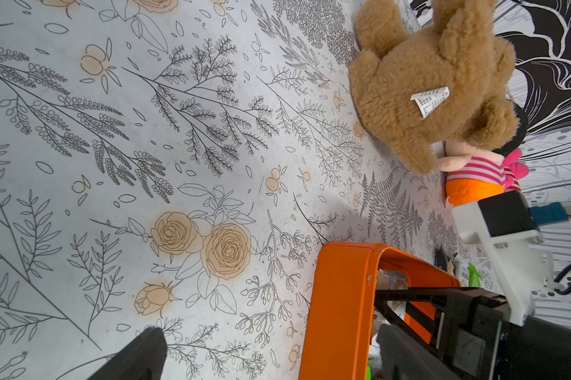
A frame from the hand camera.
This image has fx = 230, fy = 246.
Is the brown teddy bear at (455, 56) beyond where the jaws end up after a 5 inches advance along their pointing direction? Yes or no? yes
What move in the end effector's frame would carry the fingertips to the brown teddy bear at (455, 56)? 6.5 inches right, then 4.2 inches up, then 6.9 inches forward
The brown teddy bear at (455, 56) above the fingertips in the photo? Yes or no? yes
